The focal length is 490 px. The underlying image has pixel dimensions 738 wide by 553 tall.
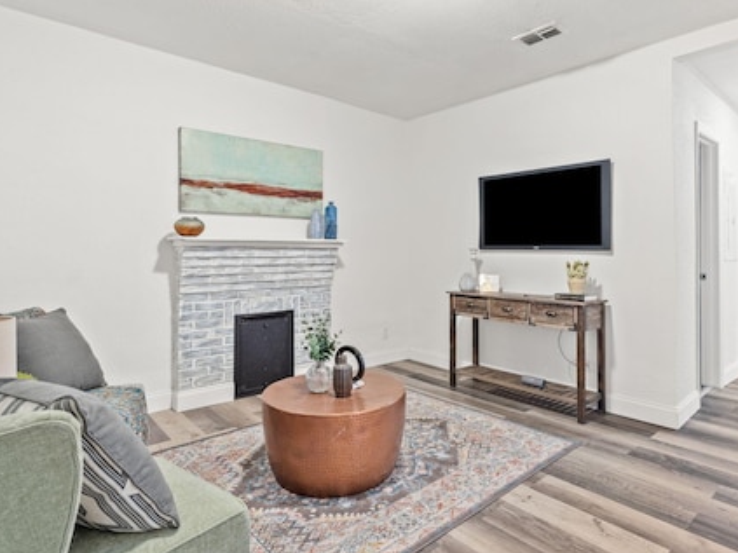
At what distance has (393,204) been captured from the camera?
16.9 ft

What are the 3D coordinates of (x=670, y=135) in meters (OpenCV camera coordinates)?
(2.03, -0.95, 3.14)

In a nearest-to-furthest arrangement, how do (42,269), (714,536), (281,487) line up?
(714,536)
(281,487)
(42,269)

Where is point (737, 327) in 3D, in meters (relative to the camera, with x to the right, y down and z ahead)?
(3.47, 0.47, 4.43)

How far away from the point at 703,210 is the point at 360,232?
3008 millimetres

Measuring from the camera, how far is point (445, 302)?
16.1ft

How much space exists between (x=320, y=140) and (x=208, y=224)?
1.35 m

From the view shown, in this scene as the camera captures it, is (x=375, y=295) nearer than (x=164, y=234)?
No

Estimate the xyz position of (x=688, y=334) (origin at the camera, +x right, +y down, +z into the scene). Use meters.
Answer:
(2.26, 0.40, 3.35)

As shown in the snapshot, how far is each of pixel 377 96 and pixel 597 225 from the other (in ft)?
7.51

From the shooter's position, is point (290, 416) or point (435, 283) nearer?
point (290, 416)

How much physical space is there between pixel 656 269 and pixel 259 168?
10.3 ft

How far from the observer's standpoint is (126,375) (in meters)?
3.55

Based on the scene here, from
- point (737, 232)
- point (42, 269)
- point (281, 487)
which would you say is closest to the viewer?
point (281, 487)

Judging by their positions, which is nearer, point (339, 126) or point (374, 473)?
point (374, 473)

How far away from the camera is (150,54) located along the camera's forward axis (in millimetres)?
3555

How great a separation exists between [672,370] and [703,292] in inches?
46.5

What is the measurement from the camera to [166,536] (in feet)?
4.17

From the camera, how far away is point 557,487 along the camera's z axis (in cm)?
242

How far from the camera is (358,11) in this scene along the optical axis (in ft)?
9.44

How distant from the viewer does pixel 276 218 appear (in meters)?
4.25

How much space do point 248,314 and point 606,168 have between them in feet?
9.81

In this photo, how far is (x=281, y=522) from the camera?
2.16m
